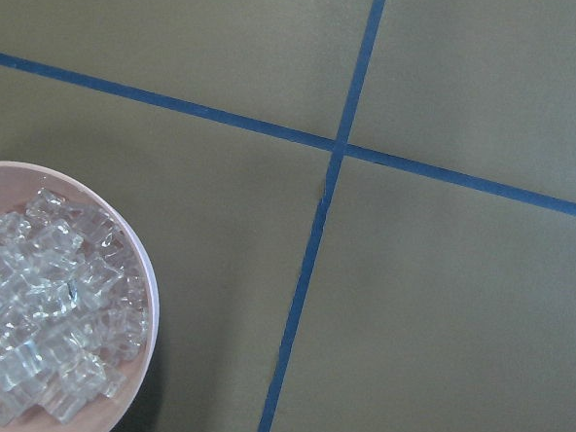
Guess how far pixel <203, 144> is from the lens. 0.384 metres.
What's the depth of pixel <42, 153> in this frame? 0.384 metres.
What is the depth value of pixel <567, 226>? 0.383 metres.
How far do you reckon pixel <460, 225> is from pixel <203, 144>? 0.228 metres.
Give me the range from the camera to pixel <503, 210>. 0.383 metres.
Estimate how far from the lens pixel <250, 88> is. 0.387 metres.
